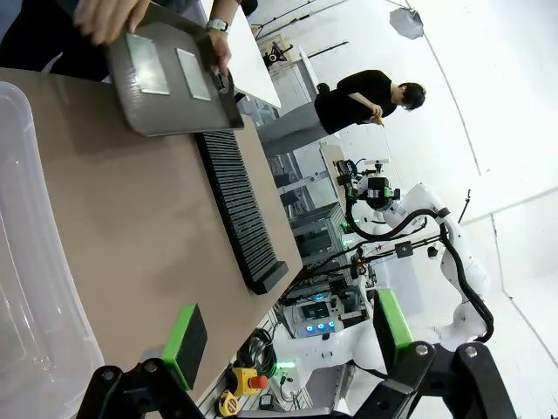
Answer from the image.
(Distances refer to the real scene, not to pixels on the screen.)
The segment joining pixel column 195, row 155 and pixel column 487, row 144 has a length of 4.30m.
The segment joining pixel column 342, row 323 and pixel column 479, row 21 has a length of 4.47m.
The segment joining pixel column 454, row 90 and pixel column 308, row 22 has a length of 2.35m.
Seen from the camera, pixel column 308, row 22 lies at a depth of 4.05m.
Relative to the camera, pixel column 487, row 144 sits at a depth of 3.64m.
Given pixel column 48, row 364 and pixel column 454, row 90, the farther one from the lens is pixel column 454, row 90.
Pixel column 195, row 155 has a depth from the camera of 0.72m.
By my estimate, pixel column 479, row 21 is 3.21m from the camera.
